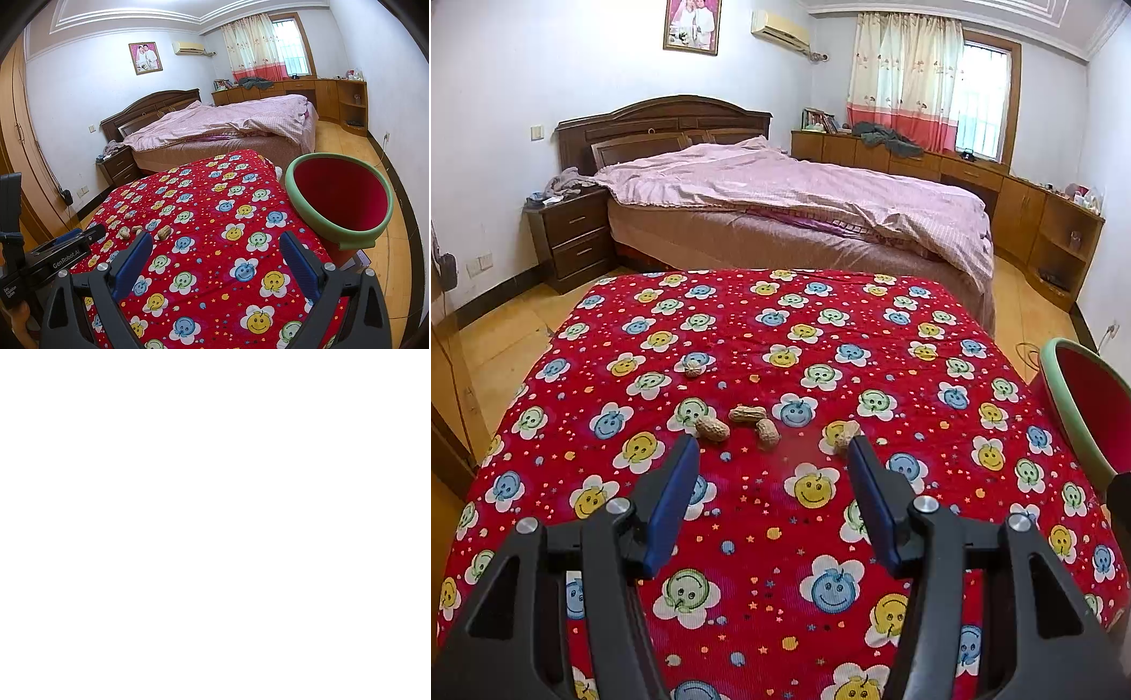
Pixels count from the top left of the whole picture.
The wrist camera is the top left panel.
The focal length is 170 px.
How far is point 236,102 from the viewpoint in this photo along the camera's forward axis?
326.2cm

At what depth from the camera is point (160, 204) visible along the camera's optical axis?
15.64 inches

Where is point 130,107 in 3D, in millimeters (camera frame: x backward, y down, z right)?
(-2007, -1164, -1253)

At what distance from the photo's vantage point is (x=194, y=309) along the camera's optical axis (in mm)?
164

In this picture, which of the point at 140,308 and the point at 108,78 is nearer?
the point at 140,308

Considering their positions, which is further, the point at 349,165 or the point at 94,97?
the point at 94,97

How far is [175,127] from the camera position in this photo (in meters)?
1.778

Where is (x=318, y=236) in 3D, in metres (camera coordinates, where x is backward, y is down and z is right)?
(-0.212, 0.076, 0.159)

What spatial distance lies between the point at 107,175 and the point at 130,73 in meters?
1.659

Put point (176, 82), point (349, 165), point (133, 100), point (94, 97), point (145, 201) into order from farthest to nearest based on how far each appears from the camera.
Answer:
point (176, 82) → point (133, 100) → point (94, 97) → point (145, 201) → point (349, 165)

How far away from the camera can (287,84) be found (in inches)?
96.68

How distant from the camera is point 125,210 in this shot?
1.381 feet

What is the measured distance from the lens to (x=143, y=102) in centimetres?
215.3

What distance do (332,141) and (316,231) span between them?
2.048 metres

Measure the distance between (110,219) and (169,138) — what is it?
1.191 metres

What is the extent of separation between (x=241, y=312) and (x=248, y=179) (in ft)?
0.936

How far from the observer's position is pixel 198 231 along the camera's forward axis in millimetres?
286
